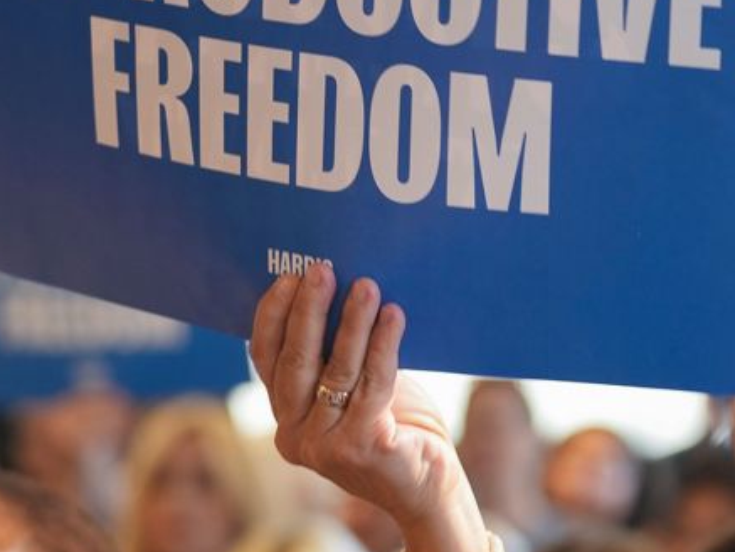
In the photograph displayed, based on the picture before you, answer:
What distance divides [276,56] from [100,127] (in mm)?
152

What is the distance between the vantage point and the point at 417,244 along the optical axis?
5.27ft

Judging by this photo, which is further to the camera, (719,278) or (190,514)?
(190,514)

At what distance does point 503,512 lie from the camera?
609 cm

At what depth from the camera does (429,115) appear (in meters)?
1.58

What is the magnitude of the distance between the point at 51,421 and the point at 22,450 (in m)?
0.12

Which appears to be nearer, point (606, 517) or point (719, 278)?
point (719, 278)

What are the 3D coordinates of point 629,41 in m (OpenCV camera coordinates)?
(0.16, -0.14, 1.54)

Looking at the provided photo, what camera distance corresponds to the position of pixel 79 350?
5.34 m

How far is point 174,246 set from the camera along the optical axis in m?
1.68

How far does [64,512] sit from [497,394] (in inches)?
149

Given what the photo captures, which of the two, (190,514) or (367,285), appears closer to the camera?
(367,285)

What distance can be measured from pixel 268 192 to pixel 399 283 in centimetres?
10

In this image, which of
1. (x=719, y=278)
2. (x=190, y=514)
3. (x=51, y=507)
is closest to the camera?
(x=719, y=278)

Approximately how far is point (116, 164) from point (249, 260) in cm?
12

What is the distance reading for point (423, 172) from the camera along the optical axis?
1598 mm

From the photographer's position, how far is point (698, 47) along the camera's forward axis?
1.53 m

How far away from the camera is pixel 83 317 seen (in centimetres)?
535

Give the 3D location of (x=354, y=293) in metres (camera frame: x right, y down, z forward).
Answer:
(-0.01, 0.01, 1.60)

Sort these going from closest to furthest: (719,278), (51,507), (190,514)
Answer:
(719,278)
(51,507)
(190,514)

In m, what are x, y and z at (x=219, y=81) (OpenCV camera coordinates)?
(-0.09, -0.12, 1.63)

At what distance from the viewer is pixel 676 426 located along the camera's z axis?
12645 millimetres

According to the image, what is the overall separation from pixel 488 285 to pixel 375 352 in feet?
0.28
